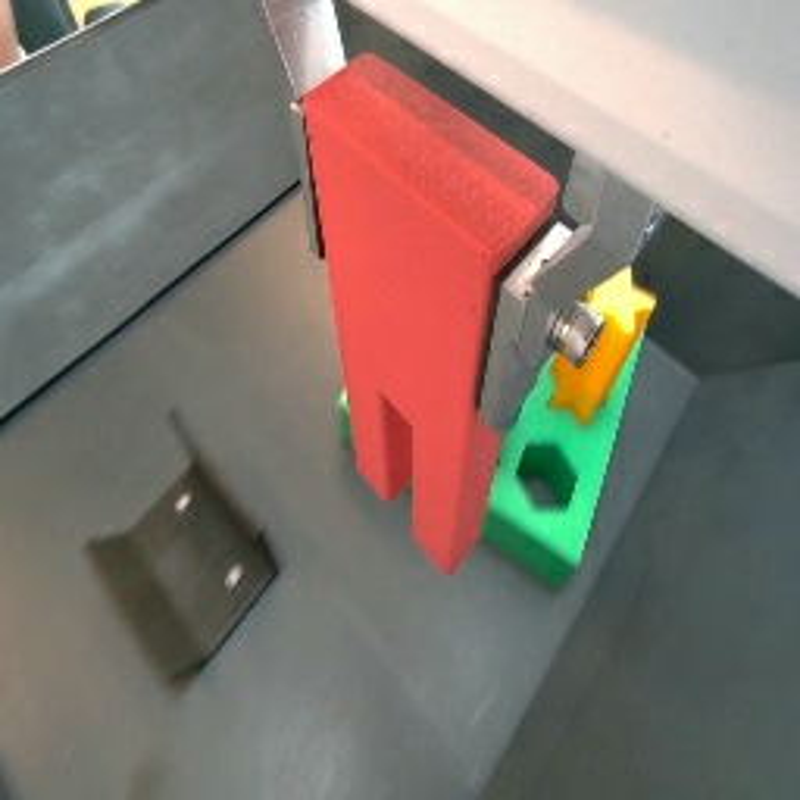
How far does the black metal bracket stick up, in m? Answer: 0.043 meters.
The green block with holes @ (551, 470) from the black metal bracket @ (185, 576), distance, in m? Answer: 0.334 meters.
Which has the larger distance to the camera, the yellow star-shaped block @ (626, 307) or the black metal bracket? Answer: The black metal bracket.
